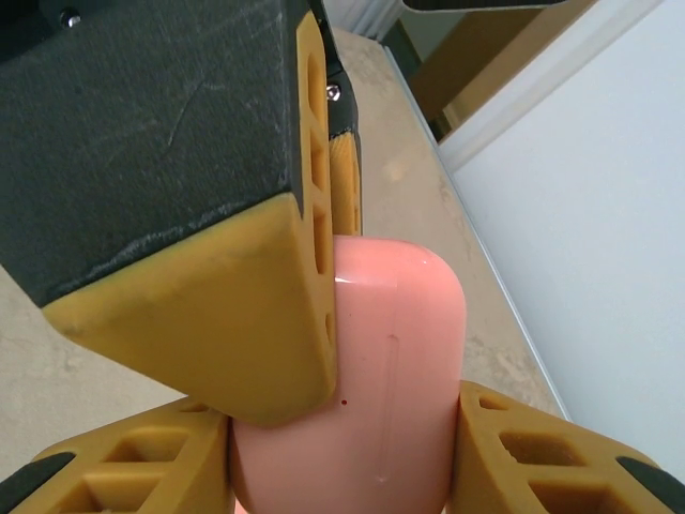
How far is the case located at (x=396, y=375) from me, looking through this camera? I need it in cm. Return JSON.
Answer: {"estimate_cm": 7.6}
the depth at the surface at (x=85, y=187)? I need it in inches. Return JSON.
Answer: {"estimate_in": 2.0}
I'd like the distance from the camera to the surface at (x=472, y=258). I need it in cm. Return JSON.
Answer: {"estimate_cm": 60.2}
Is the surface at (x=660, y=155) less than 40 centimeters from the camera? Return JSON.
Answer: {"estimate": false}
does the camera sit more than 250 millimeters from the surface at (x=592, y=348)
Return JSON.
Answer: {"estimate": true}
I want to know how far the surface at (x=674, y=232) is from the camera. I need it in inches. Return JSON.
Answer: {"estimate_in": 20.5}
